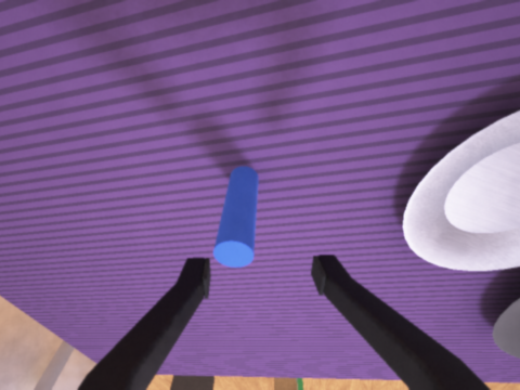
> Could you tell me the side and height adjustment to line the gripper up with the plate at (509, 191) in cm?
Right by 18 cm, up by 1 cm
> In your own frame, how far and which ways do you need to move to touch the spot at pixel (309, 164) in cm?
Right by 4 cm, up by 3 cm, forward by 7 cm
> In this wrist-cam shot, is the cylinder on the left or the right side of the fingers?
Left
> left or right for the spot at pixel (160, 264)
Left
> is the gripper right of the spot at pixel (134, 243)
True or false?
True
> if the hand moves 2 cm straight ahead, does it still fall short of the plate at (509, 191)
True or false?
True
> How far must I push the gripper forward so the fingertips line up with the spot at pixel (134, 243) in cm?
11 cm
